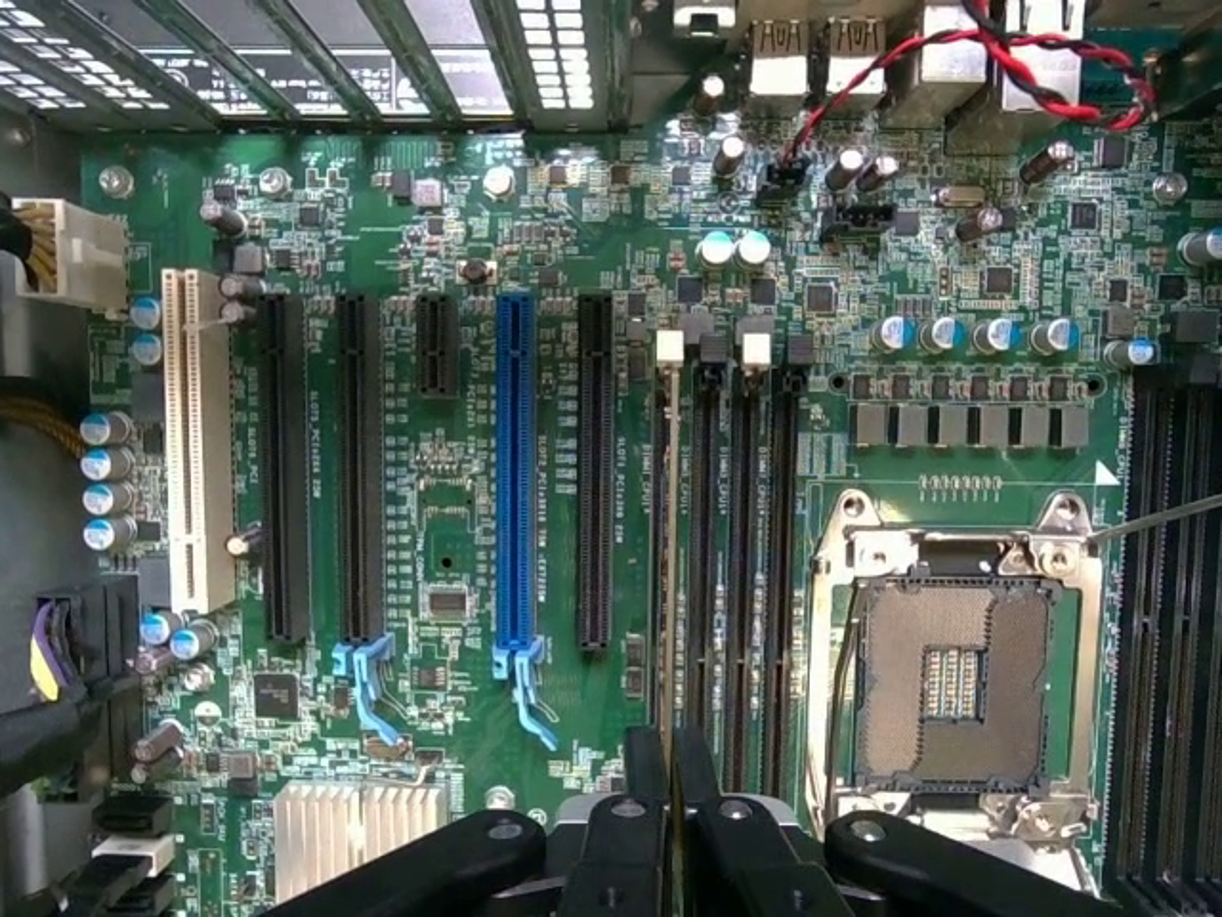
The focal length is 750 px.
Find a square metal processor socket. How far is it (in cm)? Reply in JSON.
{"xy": [955, 686], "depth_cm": 20.1}
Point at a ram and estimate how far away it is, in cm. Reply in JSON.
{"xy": [665, 556], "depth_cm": 19.9}
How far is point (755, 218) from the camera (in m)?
0.195
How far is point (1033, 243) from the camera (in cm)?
19.4
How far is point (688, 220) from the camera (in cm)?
19.5
